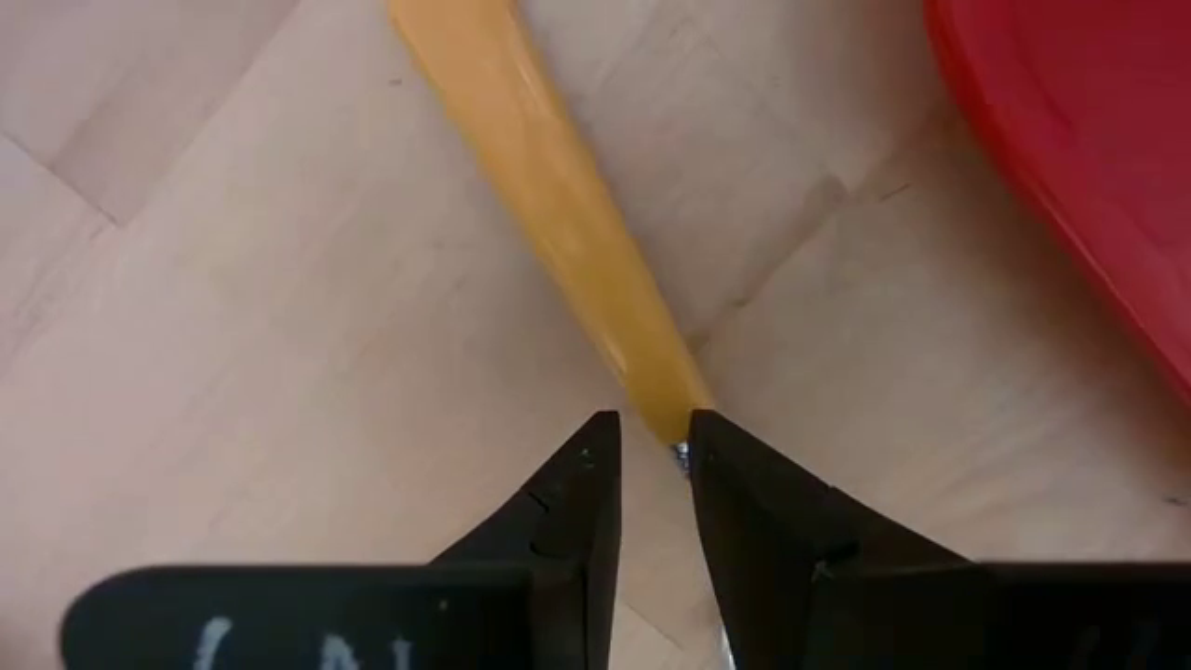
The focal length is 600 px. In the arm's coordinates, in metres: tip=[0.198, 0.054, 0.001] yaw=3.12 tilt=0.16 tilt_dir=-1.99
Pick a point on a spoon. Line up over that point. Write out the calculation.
Spoon: pixel (557, 205)
Going straight down, the gripper lands at: (651, 435)
Offset right in the image ≈ -0.017 m
Offset up in the image ≈ 0.043 m
Image right, in the arm's axes = (cos(yaw), sin(yaw)) = (cos(3.12), sin(3.12)) = (-1.000, 0.022)
Image up, in the arm's axes = (-sin(yaw), cos(yaw)) = (-0.022, -1.000)
Move = offset right × image right + offset up × image up = -0.017 × (-1.000, 0.022) + 0.043 × (-0.022, -1.000) = (0.016, -0.043) m
Goal = tip + move = (0.198, 0.054) + (0.016, -0.043) = (0.214, 0.011) m
Distance to move = √(0.016² + (-0.043)²) = 0.046 m
Lined up already (within 0.02 m)? 0.046 ≥ 0.02, so no
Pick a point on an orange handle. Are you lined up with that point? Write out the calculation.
Orange handle: pixel (655, 395)
Going straight down, the gripper lands at: (651, 435)
Offset right in the image ≈ 0.001 m
Offset up in the image ≈ 0.008 m
Image right, in the arm's axes = (cos(yaw), sin(yaw)) = (cos(3.12), sin(3.12)) = (-1.000, 0.022)
Image up, in the arm's axes = (-sin(yaw), cos(yaw)) = (-0.022, -1.000)
Move = offset right × image right + offset up × image up = 0.001 × (-1.000, 0.022) + 0.008 × (-0.022, -1.000) = (-0.001, -0.008) m
Goal = tip + move = (0.198, 0.054) + (-0.001, -0.008) = (0.197, 0.046) m
Distance to move = √((-0.001)² + (-0.008)²) = 0.008 m
Lined up (within 0.02 m)? 0.008 < 0.02, so yes
